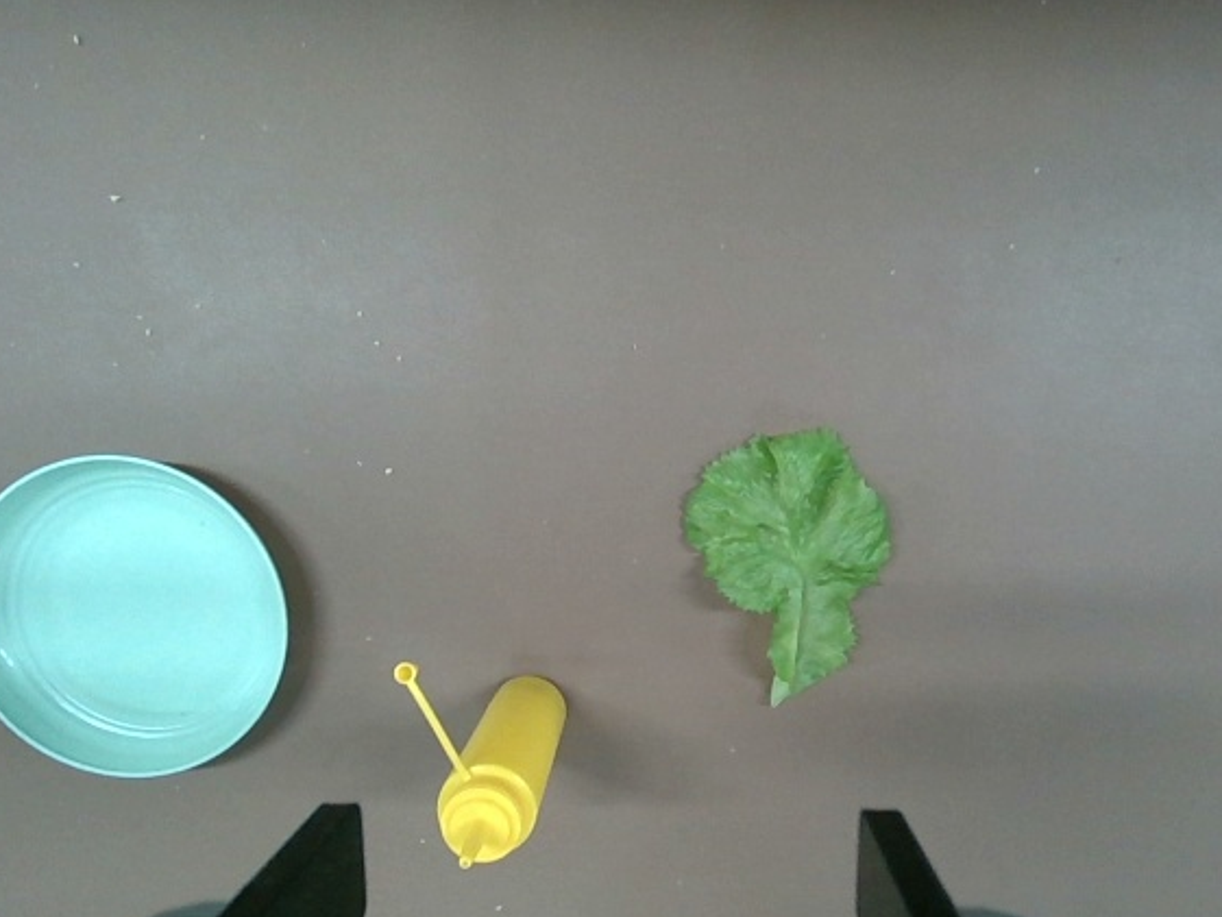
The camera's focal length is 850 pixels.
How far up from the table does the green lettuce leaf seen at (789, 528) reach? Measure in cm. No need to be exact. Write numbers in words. two centimetres
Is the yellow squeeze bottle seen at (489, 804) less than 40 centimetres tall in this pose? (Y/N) Y
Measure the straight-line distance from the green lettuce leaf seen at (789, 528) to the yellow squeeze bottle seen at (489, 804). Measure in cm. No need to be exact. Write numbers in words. twenty-four centimetres
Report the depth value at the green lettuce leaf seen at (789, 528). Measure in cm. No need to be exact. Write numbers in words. fifty-one centimetres
